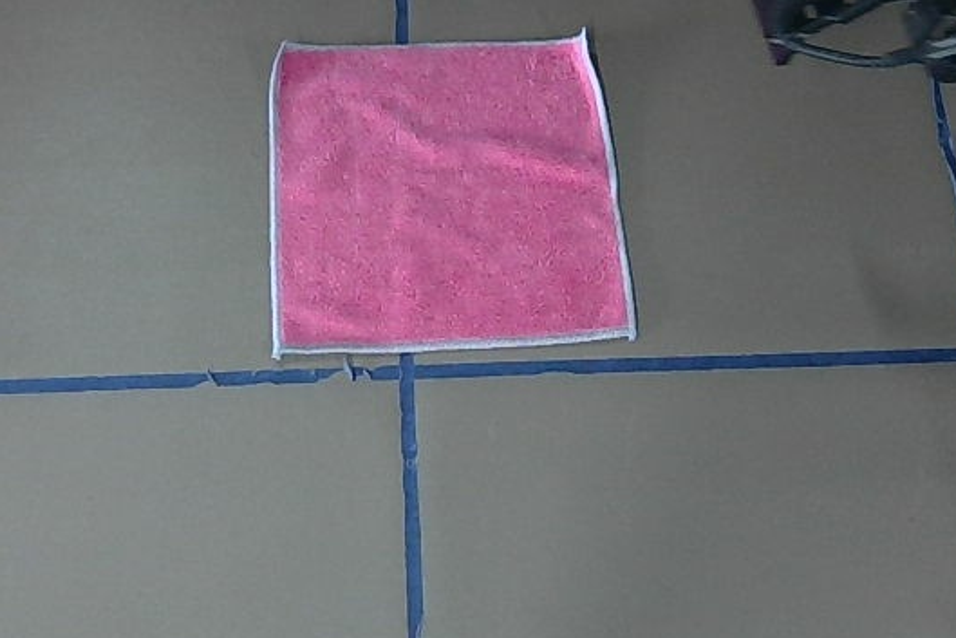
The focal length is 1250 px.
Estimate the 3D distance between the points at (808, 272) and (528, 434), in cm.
23.3
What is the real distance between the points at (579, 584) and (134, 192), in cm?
40.7
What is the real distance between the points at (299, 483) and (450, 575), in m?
0.114
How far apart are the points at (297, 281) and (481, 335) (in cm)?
13.2
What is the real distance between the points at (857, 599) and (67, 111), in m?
0.634
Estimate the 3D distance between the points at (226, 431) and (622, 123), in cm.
35.6
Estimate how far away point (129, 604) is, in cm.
76.7
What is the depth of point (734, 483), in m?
0.813
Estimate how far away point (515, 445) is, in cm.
81.7
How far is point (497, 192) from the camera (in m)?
0.887
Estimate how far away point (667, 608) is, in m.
0.779
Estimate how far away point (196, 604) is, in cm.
77.0
